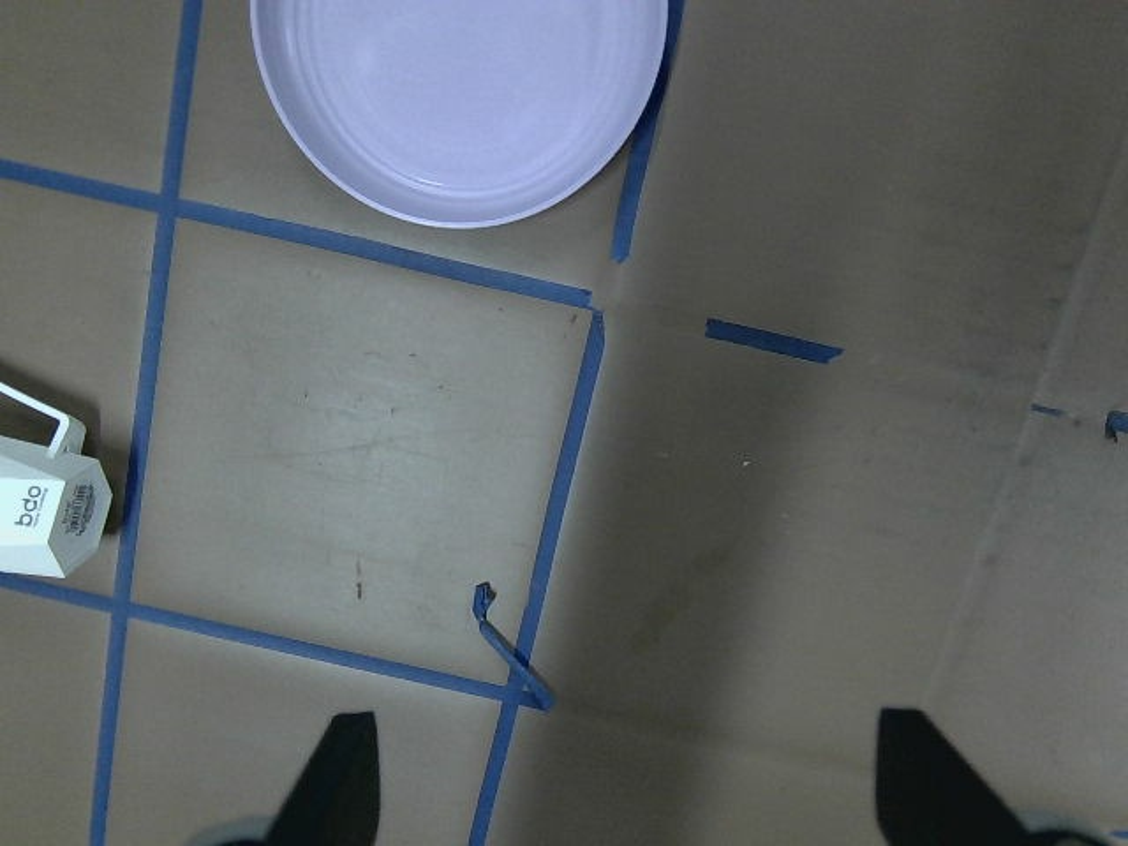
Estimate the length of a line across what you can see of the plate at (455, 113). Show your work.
True size ≈ 17.7 cm
Edges: (279, 113), (640, 113)
Size in the image = 640 − 279 = 361 px
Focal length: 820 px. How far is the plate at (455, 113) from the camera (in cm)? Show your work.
Distance from the camera = focal length × true size / size in the image = 820 × 17.7 / 361 = 40.2 cm
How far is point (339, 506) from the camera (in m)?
0.47
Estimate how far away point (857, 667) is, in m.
0.48
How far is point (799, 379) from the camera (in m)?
0.44
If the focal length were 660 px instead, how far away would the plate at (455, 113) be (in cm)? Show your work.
Distance from the camera = focal length × true size / size in the image = 660 × 17.7 / 361 = 32.4 cm
